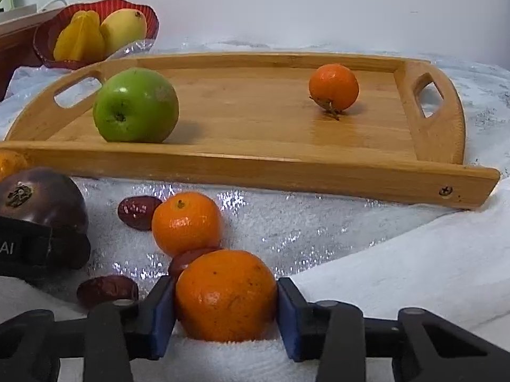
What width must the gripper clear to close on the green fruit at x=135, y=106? 5.9 cm
